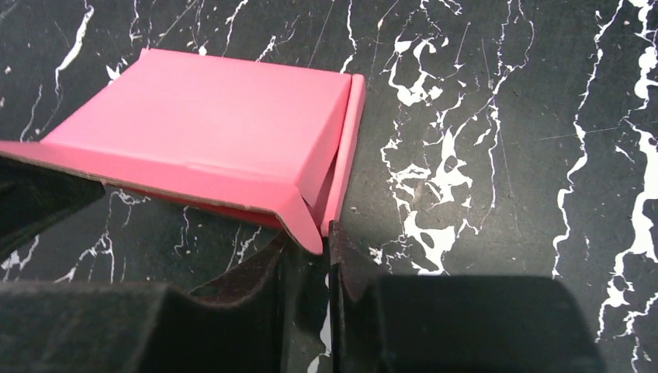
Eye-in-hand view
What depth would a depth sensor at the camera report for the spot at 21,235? 13.8 cm
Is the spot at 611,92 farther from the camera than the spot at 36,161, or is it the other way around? the spot at 611,92
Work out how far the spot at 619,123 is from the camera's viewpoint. 17.4 cm
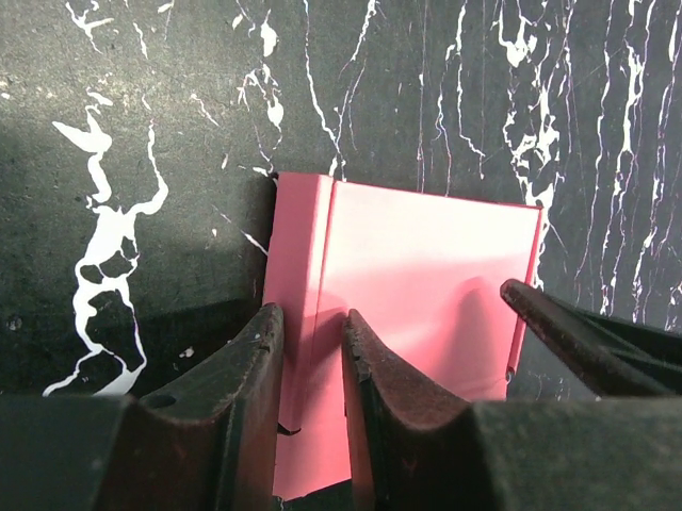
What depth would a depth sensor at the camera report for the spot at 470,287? 18.7 cm
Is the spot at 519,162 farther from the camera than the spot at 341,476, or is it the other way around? the spot at 519,162
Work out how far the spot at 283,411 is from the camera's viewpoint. 14.4 cm
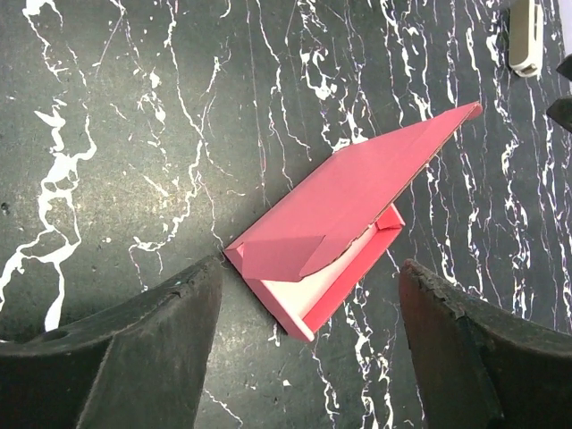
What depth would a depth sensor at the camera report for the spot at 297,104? 30.2 cm
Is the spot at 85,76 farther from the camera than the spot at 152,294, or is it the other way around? the spot at 85,76
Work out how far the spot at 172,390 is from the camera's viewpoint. 9.8 cm
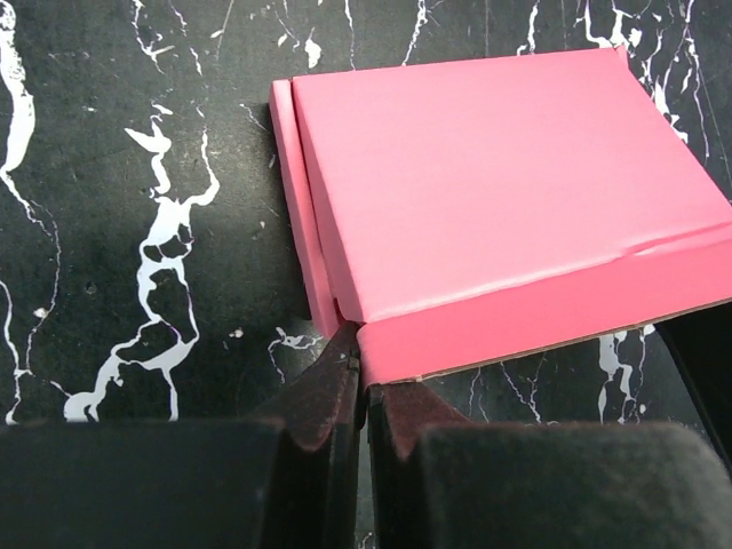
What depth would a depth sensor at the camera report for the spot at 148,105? 15.8 cm
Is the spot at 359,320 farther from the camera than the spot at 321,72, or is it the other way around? the spot at 321,72
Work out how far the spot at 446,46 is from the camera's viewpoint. 18.8 cm
